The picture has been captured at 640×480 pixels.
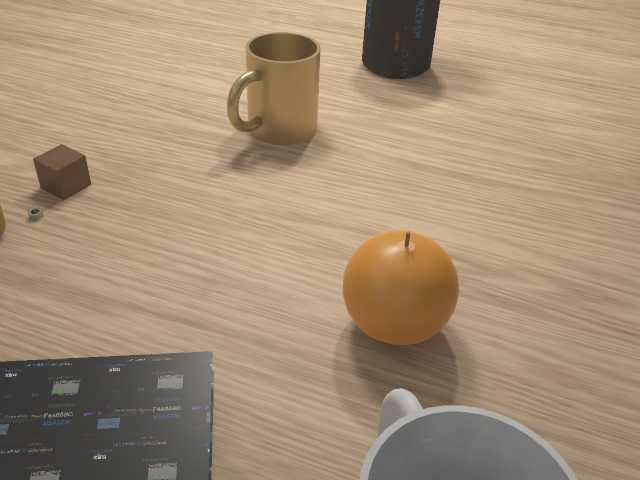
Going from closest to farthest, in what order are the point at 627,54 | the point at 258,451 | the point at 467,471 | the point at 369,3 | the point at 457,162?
the point at 467,471 → the point at 258,451 → the point at 457,162 → the point at 369,3 → the point at 627,54

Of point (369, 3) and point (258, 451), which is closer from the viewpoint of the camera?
point (258, 451)

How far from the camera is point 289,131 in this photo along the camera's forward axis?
62.2cm

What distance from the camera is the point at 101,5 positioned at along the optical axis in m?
0.879

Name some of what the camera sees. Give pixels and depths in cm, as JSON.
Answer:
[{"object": "mug", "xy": [278, 88], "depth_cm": 59.4}]

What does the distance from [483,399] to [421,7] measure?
435 mm

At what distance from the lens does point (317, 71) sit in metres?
0.607

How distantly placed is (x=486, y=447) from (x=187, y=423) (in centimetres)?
16.5

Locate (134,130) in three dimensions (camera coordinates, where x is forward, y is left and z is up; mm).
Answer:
(640, 174, 102)

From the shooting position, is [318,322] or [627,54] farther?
[627,54]

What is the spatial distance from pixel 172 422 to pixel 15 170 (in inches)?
12.59

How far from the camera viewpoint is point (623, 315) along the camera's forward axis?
47.3cm

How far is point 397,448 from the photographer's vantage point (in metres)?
0.274

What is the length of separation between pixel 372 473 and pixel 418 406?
4.1 centimetres

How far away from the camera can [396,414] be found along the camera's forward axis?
0.313 metres

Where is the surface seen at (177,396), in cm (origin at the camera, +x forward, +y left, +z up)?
(38.2, 8.0, -8.7)

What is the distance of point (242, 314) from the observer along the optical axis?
18.08 inches

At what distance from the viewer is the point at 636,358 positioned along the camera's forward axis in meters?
0.442
